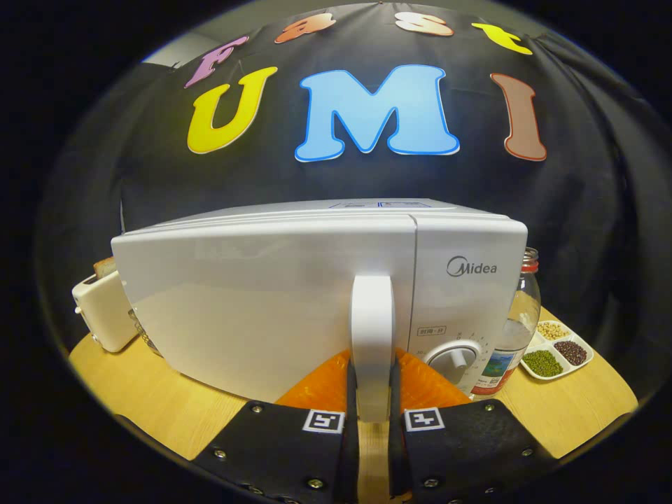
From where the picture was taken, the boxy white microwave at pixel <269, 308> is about 133 millimeters away.
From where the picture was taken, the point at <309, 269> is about 120 millimeters away.
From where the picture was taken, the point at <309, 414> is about 67 millimeters away.
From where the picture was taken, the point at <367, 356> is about 100 millimeters away.
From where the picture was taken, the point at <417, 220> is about 107 millimeters away.
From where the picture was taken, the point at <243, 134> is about 484 millimeters away.
